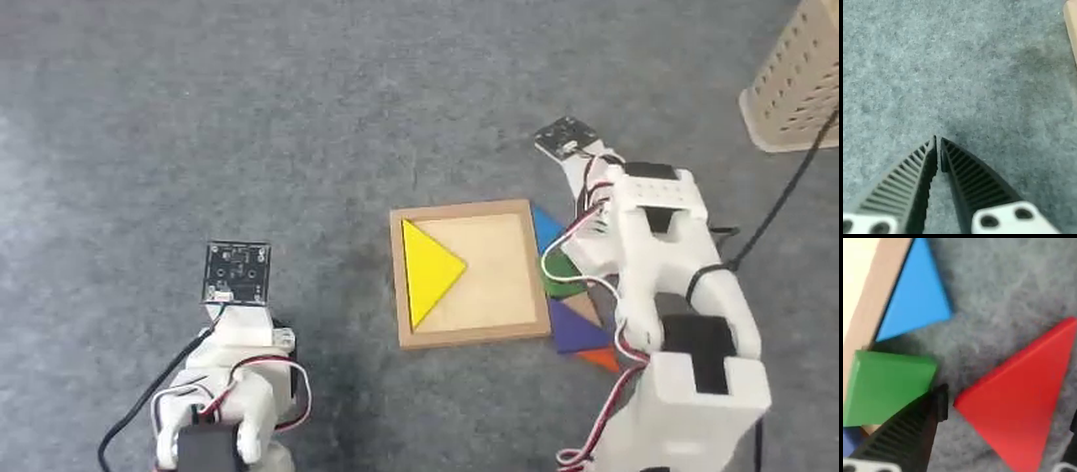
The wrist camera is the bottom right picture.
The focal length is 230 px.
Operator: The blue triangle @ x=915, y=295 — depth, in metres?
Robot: 0.09
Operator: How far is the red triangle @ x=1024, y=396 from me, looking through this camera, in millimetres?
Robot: 115
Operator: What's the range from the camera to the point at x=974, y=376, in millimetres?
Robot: 117
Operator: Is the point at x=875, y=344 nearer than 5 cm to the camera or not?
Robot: No.
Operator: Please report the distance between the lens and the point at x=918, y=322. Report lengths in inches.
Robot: 4
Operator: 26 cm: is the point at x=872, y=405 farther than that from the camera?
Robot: No.
